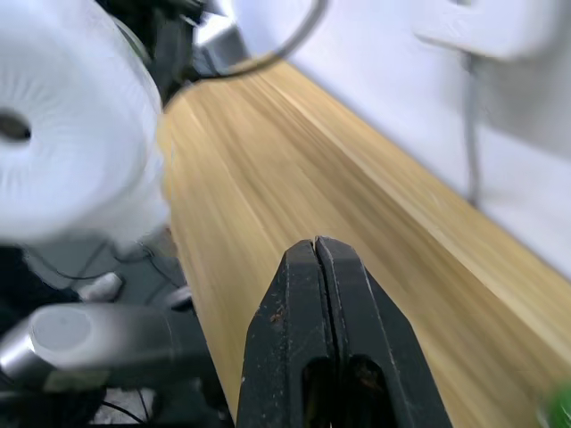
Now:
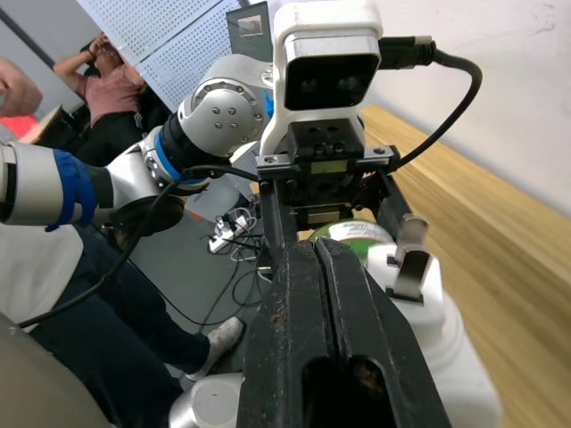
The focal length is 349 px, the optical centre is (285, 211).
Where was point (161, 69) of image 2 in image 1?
out of view
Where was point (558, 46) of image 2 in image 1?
out of view
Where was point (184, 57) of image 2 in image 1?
out of view
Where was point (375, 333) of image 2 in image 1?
on the gripper
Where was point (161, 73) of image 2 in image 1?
out of view
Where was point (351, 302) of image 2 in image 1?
on the gripper
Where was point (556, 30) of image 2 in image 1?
out of view
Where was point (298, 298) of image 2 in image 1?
on the gripper
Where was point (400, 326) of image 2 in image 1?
on the gripper
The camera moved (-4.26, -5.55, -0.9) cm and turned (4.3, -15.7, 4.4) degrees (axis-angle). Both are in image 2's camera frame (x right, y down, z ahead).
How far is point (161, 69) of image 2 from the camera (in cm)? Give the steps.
In image 1: out of view, so can't triangulate
Estimated depth ≈ 129.9 cm
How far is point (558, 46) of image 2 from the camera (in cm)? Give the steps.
In image 1: out of view, so can't triangulate
Estimated depth ≈ 31.4 cm
